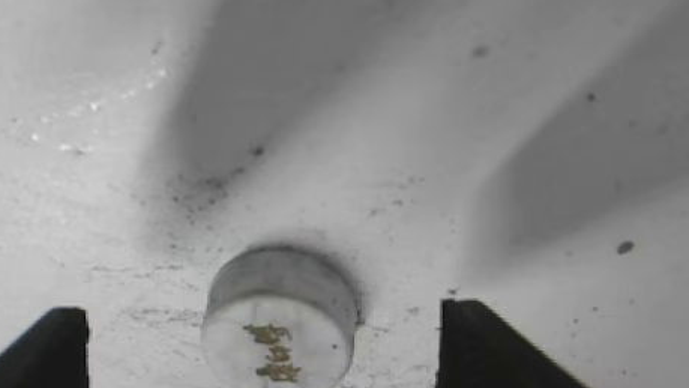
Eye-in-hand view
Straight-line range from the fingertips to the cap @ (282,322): 0.5 in.
